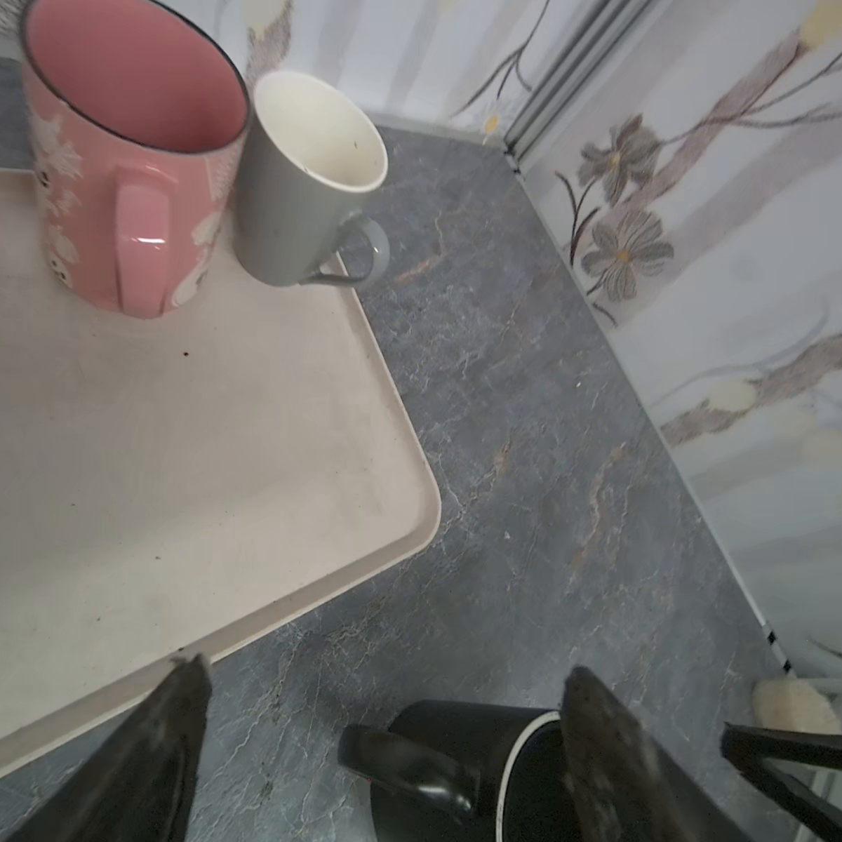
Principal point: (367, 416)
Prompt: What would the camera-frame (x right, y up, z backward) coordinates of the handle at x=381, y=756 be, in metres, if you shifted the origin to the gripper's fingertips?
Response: (-0.001, -0.077, -0.094)

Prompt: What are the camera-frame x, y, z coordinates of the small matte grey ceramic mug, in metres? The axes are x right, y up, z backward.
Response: (-0.048, 0.165, -0.285)

